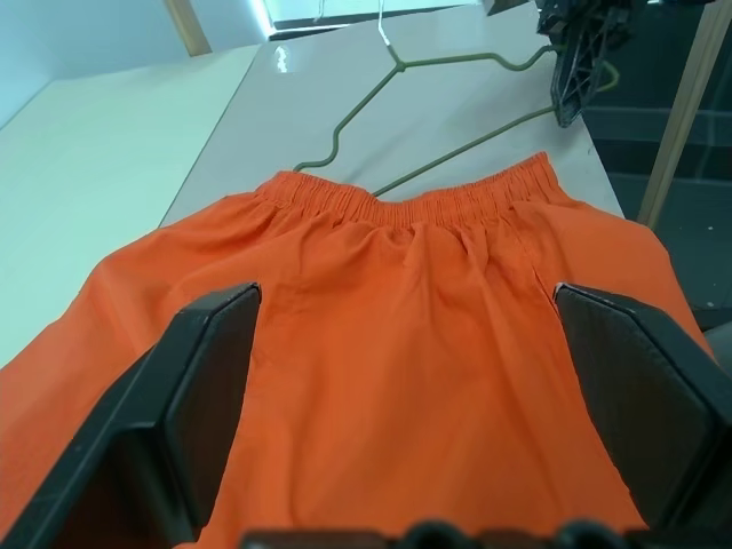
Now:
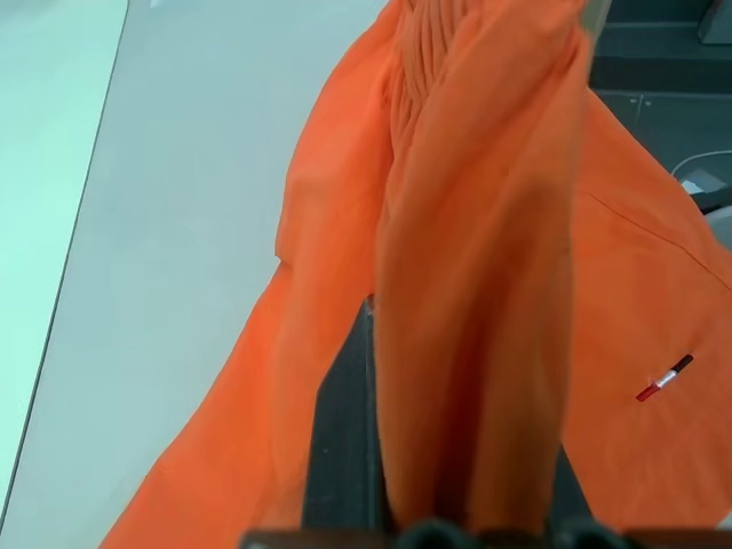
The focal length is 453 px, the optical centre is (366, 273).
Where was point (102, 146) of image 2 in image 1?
[189, 184]
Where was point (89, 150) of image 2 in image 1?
[179, 186]
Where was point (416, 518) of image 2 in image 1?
on the gripper
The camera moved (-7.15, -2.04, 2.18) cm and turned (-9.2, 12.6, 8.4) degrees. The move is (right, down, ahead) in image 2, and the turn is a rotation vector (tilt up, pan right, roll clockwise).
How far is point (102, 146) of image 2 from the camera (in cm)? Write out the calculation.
In image 1: (189, 184)
Lens distortion: small
Corrected for the turn = (189, 184) rotated by (9.2, -12.6, -8.4) degrees = (30, 129)
Shift in x = 30 - 102 = -72 px
Pixels from centre = 30 - 366 = -336 px
Depth = (focal length * move right - pixels from centre * move ahead) / shift = (453 * (-7.15) - (-336) * 2.18) / (-72) = (-3238.95 - (-732.48)) / (-72) = -2506.47 / (-72) = 34.8 cm
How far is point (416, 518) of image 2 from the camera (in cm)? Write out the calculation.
In image 1: it moves with the camera, so can't triangulate
Depth by eye ~ 7.3 cm
